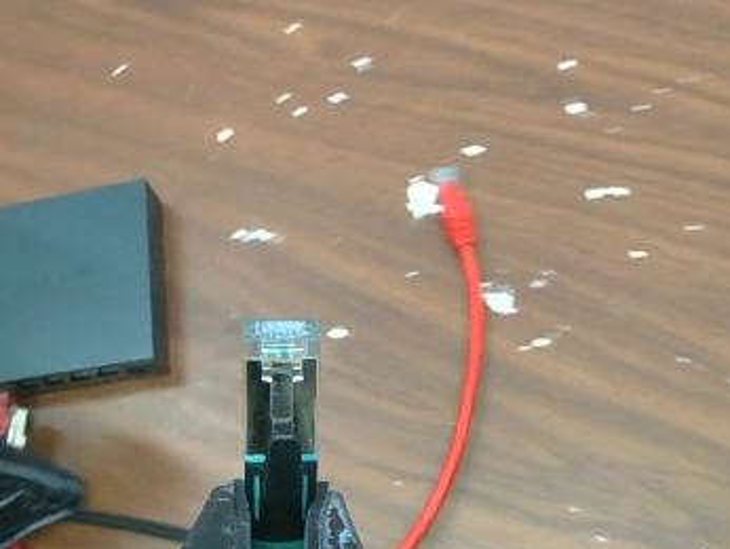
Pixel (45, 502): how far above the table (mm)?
28
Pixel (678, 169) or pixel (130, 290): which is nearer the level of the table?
pixel (678, 169)
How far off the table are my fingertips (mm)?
234
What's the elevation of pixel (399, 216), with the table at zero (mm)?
0
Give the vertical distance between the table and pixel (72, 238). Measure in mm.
25
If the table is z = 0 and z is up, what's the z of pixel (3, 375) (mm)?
25
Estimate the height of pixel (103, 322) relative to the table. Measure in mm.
24
